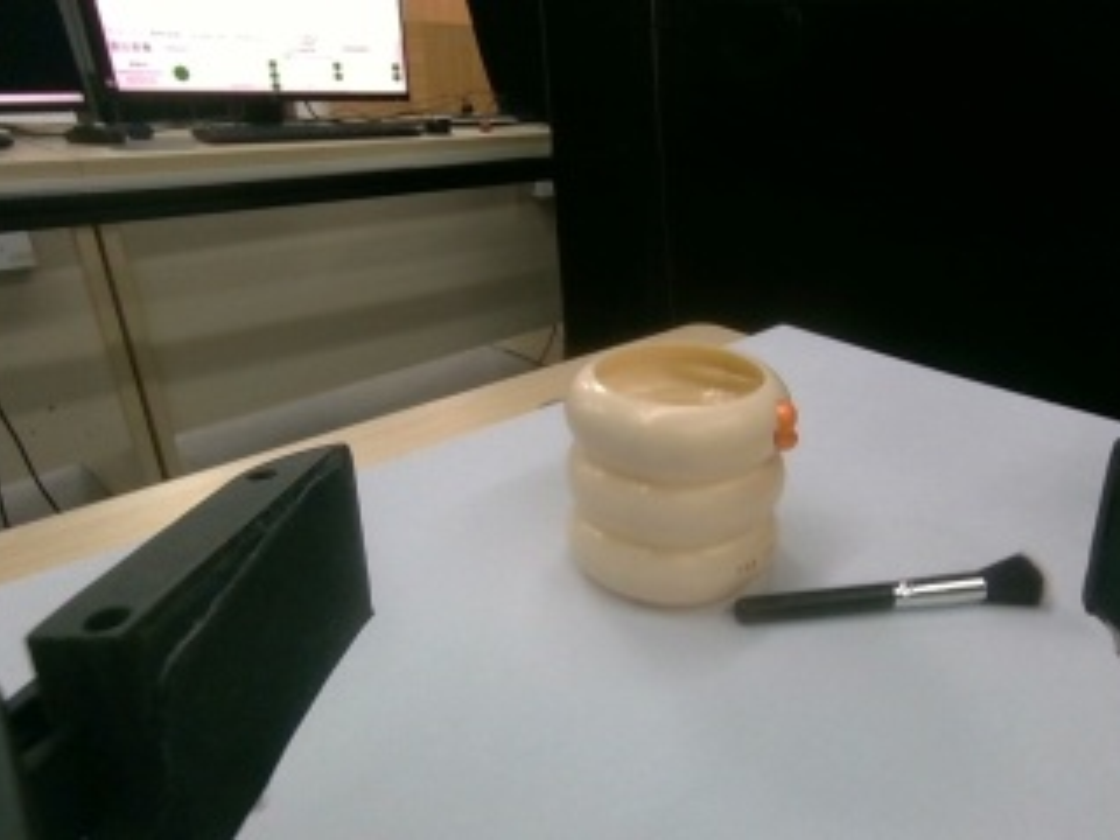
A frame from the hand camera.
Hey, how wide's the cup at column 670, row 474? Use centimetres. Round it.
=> 9 cm.
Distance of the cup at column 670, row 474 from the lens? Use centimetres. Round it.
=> 31 cm.
